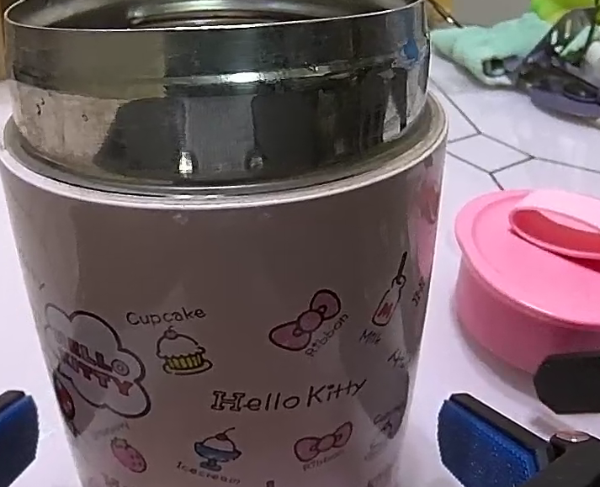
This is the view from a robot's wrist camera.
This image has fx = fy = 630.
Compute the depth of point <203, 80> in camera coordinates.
I'd say 7.9 centimetres.

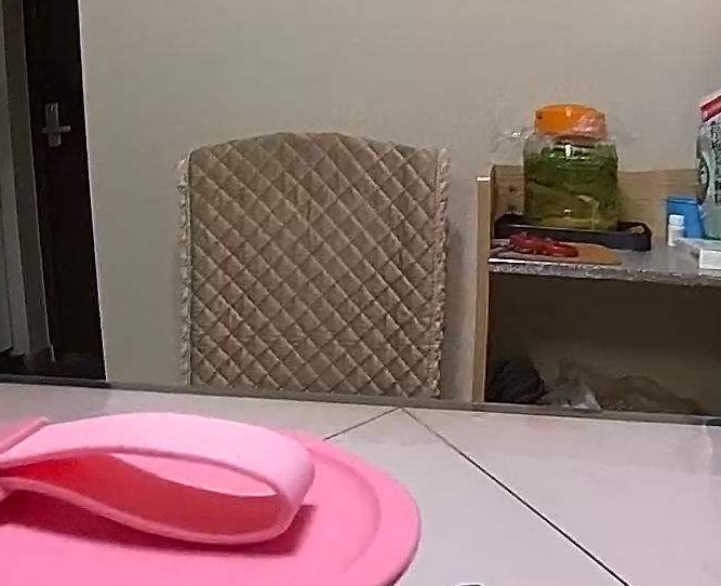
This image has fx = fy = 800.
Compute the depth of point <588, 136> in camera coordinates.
I'd say 114.8 centimetres.

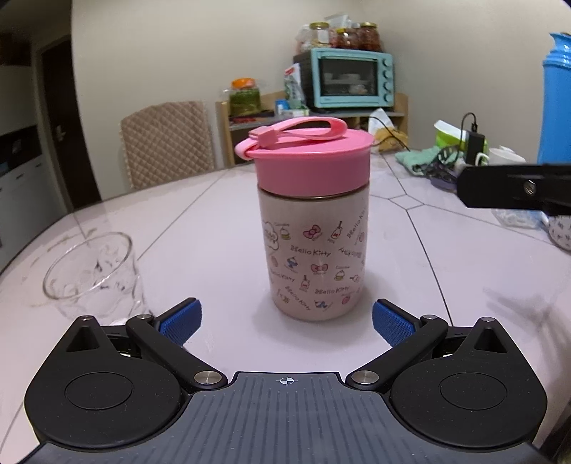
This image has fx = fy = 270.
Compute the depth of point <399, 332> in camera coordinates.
I'd say 10.6 centimetres.

